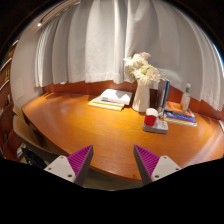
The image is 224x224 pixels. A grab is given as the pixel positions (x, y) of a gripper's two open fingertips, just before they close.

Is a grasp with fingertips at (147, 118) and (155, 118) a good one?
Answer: No

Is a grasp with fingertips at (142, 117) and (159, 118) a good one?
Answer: Yes

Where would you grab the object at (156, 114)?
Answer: [[144, 113], [159, 118]]

